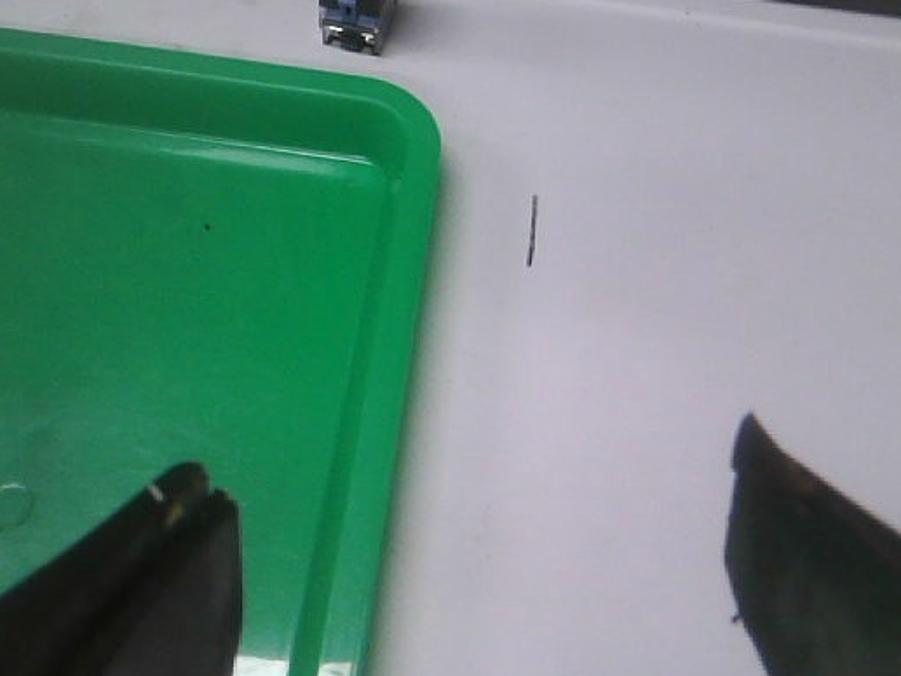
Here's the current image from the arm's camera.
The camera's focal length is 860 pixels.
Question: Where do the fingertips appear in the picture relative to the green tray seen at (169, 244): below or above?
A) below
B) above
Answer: A

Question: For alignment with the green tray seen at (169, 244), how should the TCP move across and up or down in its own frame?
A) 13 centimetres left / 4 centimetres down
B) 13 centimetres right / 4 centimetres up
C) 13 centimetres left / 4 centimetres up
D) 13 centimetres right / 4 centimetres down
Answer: A

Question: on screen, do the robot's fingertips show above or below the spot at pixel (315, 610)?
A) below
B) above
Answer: B

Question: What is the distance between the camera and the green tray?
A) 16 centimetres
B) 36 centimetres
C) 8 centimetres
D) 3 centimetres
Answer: B

